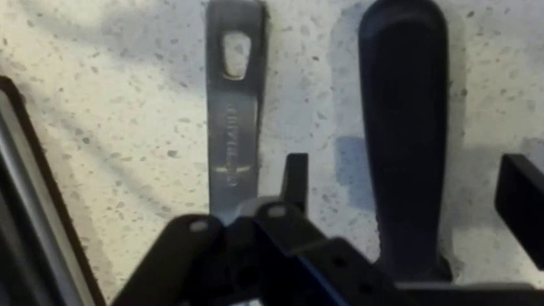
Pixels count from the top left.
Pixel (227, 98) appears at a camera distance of 17.4cm.
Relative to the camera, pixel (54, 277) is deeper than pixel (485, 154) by 3.0cm.
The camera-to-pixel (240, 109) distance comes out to 17.6cm.
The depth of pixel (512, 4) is 15.0cm.
